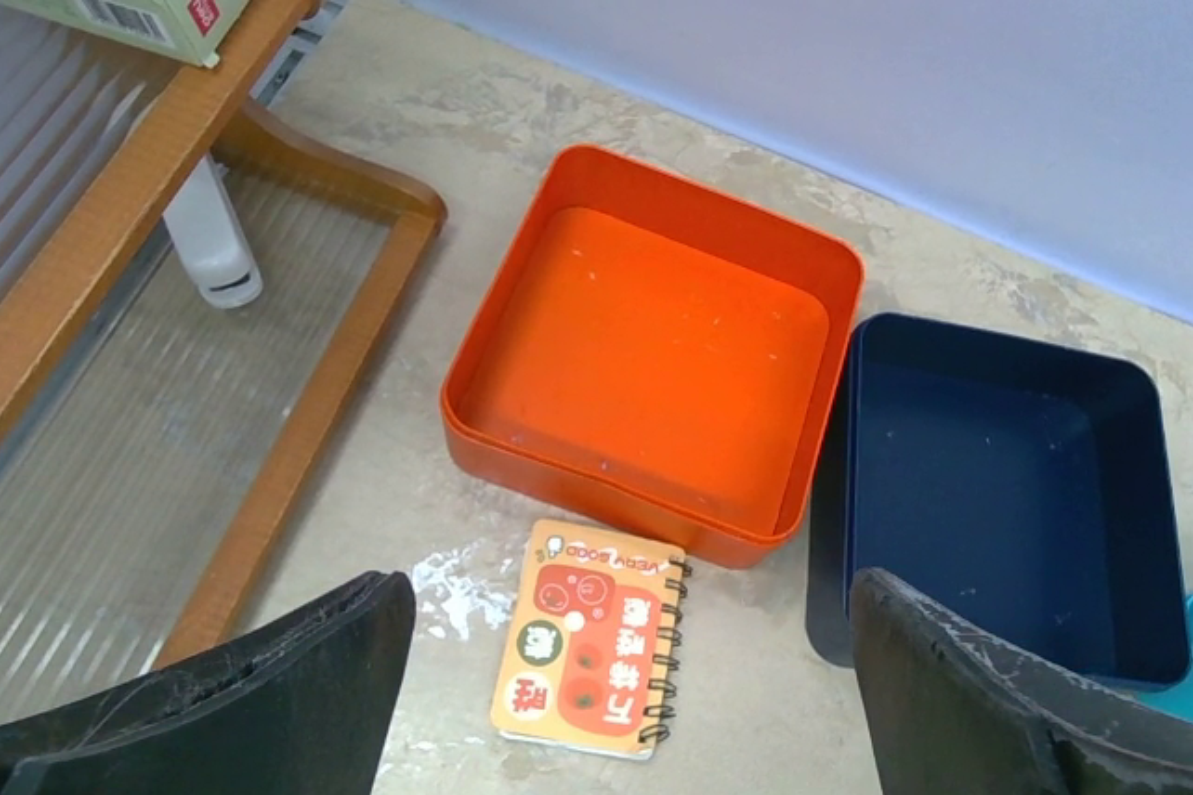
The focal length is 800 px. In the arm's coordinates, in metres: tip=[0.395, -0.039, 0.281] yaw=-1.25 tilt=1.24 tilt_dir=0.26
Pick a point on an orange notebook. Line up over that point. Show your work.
Orange notebook: at (584, 688)
Going straight down, the gripper lands at: (553, 711)
Gap right in the picture ~ 0.013 m
Gap up in the picture ~ 0.011 m
Picture right, in the arm's axes = (cos(yaw), sin(yaw)) = (cos(-1.25), sin(-1.25)) = (0.315, -0.949)
Picture up, in the arm's axes = (-sin(yaw), cos(yaw)) = (0.949, 0.315)
Move = gap right * picture right + gap up * picture up = 0.013 * (0.315, -0.949) + 0.011 * (0.949, 0.315) = (0.015, -0.009) m
Target = tip + move = (0.395, -0.039) + (0.015, -0.009) = (0.410, -0.048) m
Length of the move = sqrt(0.015**2 + (-0.009)**2) = 0.017 m
Lined up already (within 0.02 m)? 0.017 < 0.02, so yes
